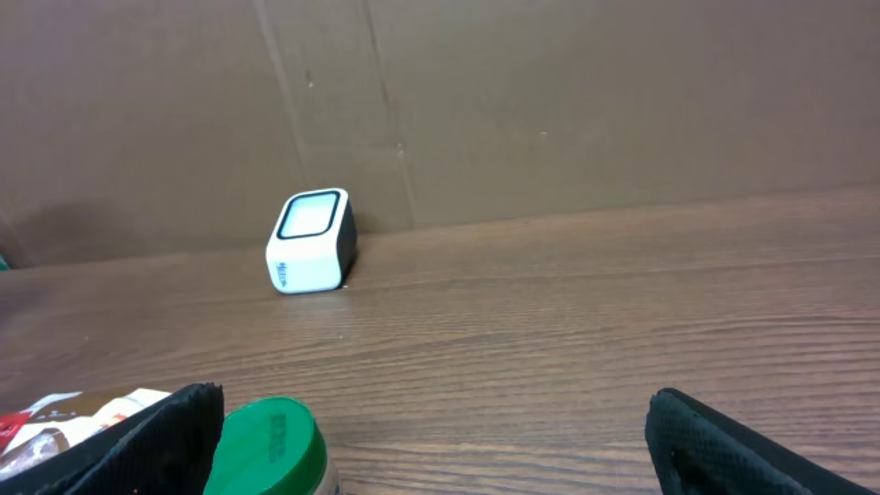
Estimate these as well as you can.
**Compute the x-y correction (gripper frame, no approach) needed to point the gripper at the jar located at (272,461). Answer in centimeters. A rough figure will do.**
The sideways and vertical offset from the gripper's axis to the jar located at (272,461) is 8 cm to the left and 11 cm down.

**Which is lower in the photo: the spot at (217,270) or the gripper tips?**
The gripper tips are lower in the photo.

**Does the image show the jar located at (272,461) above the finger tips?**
No.

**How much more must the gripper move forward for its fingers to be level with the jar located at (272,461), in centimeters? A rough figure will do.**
8 cm or so.

